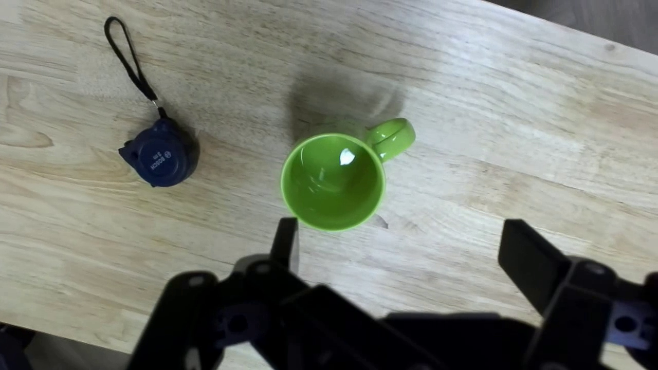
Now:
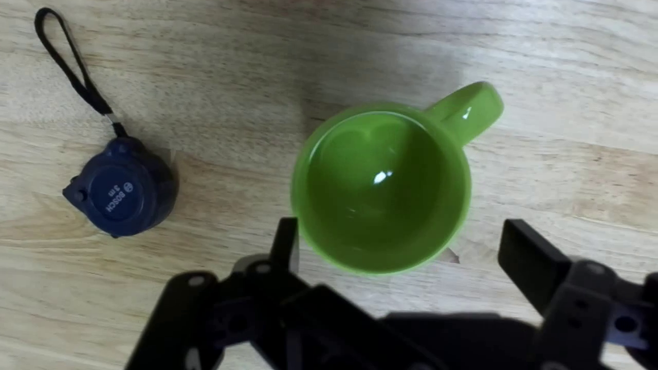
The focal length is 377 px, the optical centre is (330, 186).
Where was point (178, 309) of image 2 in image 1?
on the gripper
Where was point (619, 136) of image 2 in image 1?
[500, 158]
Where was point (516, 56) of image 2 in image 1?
[440, 97]
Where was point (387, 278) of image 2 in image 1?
[338, 233]
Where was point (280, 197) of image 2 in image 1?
[270, 170]
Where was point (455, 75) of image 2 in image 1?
[398, 103]
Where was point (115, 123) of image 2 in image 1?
[159, 107]
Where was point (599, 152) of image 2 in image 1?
[486, 167]
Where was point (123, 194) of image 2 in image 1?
[163, 159]
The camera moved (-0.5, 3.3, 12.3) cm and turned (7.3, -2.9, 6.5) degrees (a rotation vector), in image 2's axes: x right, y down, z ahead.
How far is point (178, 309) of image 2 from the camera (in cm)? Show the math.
In image 1: it moves with the camera, so can't triangulate
Depth ≈ 9.6 cm
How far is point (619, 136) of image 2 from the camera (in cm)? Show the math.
In image 1: (500, 158)
Lens distortion: small
With the camera's turn undone = (500, 158) rotated by (-7.3, 2.9, -6.5) degrees = (521, 185)
Disparity in x = 521 - 619 = -98 px
Pixels from centre = 521 - 330 = 191 px
Depth = (focal length · move right - pixels from centre · move ahead) / disparity = (377 · (-0.5) - 191 · 12.3) / (-98) = (-188.5 - 2349.3) / (-98) = -2537.8 / (-98) = 25.9 cm
